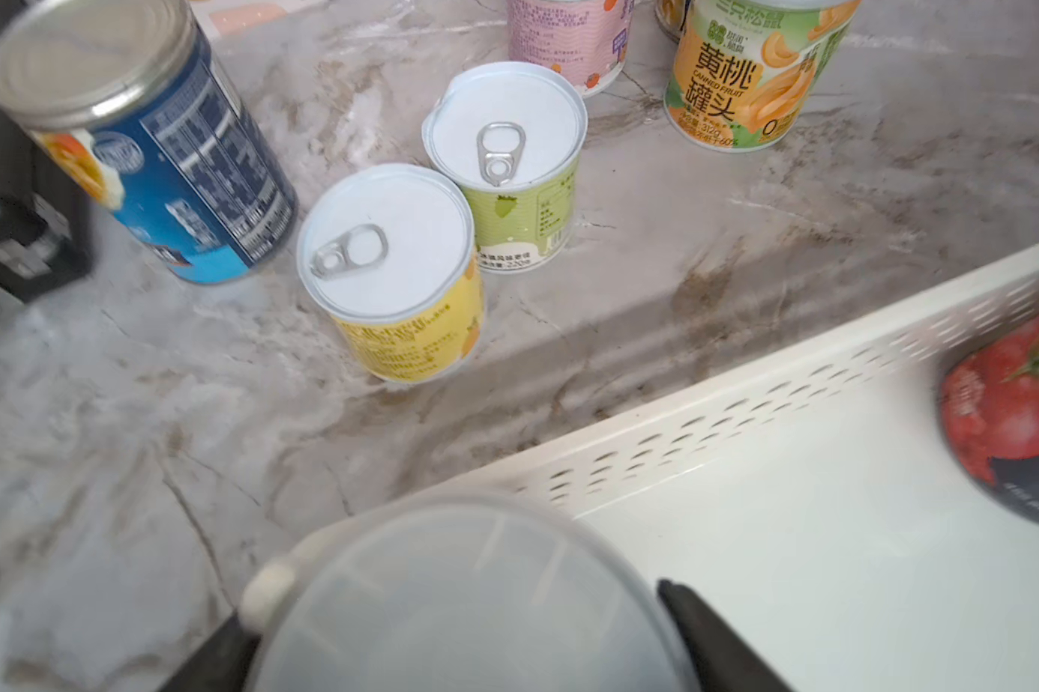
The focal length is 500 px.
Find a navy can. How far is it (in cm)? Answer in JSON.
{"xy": [102, 69], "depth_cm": 19.7}
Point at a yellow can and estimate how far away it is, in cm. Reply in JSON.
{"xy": [387, 234], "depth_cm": 21.0}
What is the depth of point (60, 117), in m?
0.190
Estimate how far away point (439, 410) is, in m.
0.239
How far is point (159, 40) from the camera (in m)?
0.201
